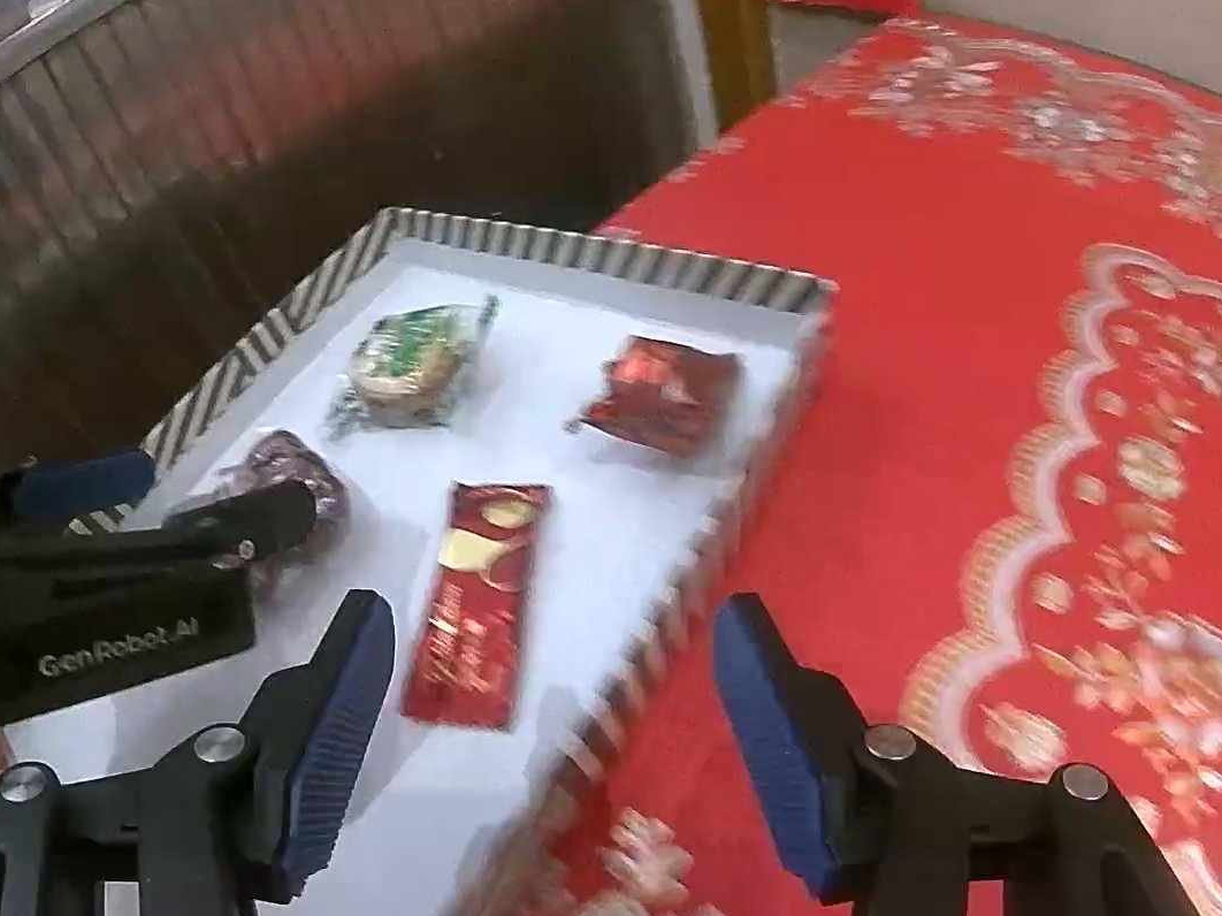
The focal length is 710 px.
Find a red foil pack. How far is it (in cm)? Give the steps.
Position in the image: (663, 391)
Edge pixels: (604, 377), (729, 416)
Size in pixels = √((729 - 604)² + (416 - 377)²) = 131 px
Actual size ≈ 4.1 cm
Depth = focal length × actual size / size in pixels = 710 × 4.1 / 131 = 22.2 cm
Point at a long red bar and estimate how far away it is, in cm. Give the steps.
Position in the image: (479, 598)
Edge pixels: (429, 595), (526, 611)
Size in pixels = √((526 - 429)² + (611 - 595)²) = 98 px
Actual size ≈ 3.0 cm
Depth = focal length × actual size / size in pixels = 710 × 3.0 / 98 = 21.7 cm
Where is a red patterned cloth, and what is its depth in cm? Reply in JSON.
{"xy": [1048, 322], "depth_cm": 23.7}
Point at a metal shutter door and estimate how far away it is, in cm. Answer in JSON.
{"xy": [185, 92], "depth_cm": 35.8}
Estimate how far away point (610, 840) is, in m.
0.163
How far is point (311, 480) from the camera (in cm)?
23.8
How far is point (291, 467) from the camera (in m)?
0.241
